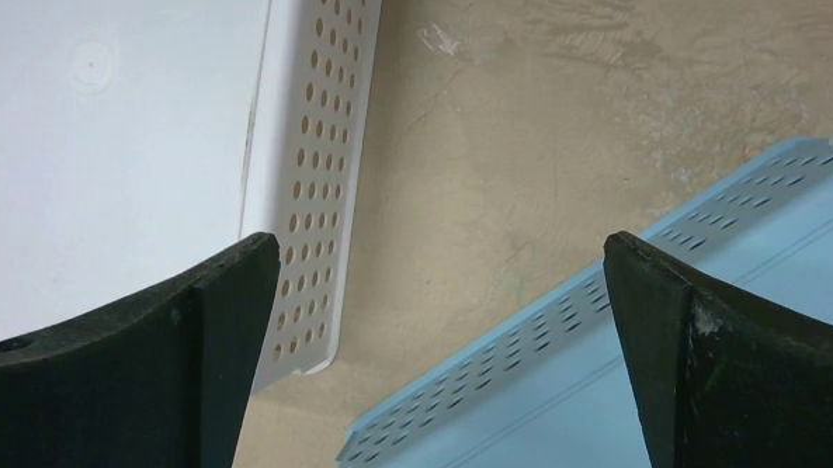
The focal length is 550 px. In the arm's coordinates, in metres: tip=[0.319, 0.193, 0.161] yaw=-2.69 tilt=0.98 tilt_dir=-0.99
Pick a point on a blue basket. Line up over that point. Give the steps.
Blue basket: pixel (521, 425)
Spot straight below the gripper: (493, 235)
Gap right in the image: about 0.018 m
Gap up in the image: about -0.070 m
Image right, in the arm's axes = (cos(yaw), sin(yaw)) = (cos(-2.69), sin(-2.69)) = (-0.900, -0.436)
Image up, in the arm's axes = (-sin(yaw), cos(yaw)) = (0.436, -0.900)
Move = gap right * image right + gap up * image up = 0.018 * (-0.900, -0.436) + (-0.070) * (0.436, -0.900) = (-0.047, 0.055) m
Target = tip + move = (0.319, 0.193) + (-0.047, 0.055) = (0.272, 0.248) m
Distance to move = sqrt((-0.047)^2 + 0.055^2) = 0.072 m
Already lined up (within 0.02 m)? 0.072 >= 0.02, so no
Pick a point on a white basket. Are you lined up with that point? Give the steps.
White basket: pixel (184, 2)
Spot straight below the gripper: (493, 235)
Gap right in the image: about -0.122 m
Gap up in the image: about 0.101 m
Image right, in the arm's axes = (cos(yaw), sin(yaw)) = (cos(-2.69), sin(-2.69)) = (-0.900, -0.436)
Image up, in the arm's axes = (-sin(yaw), cos(yaw)) = (0.436, -0.900)
Move = gap right * image right + gap up * image up = -0.122 * (-0.900, -0.436) + 0.101 * (0.436, -0.900) = (0.154, -0.038) m
Target = tip + move = (0.319, 0.193) + (0.154, -0.038) = (0.473, 0.155) m
Distance to move = sqrt(0.154^2 + (-0.038)^2) = 0.159 m
Lined up (within 0.02 m)? 0.159 >= 0.02, so no
